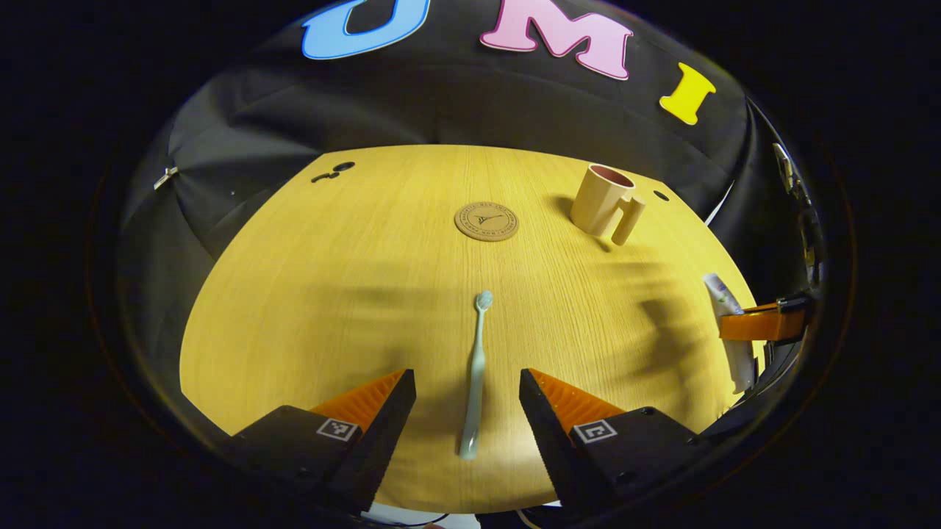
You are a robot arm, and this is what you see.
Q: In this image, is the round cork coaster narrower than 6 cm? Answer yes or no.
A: No.
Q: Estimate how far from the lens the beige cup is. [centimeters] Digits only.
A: 26.5
